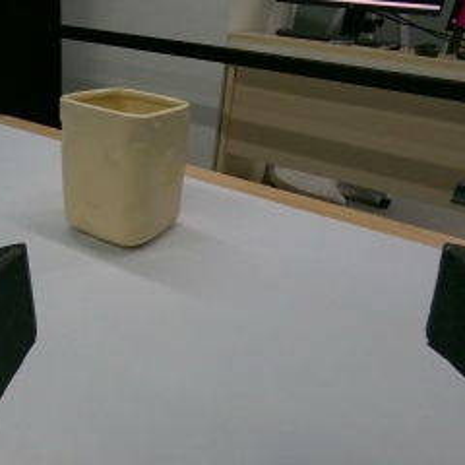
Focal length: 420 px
Based on the photo, is the cream square cup narrow enough to grip with fingers that open to 0.05 meters?
Answer:
No
which way should the cream square cup move sideways to be horizontally centered in the image? one word please.
Answer:
Right
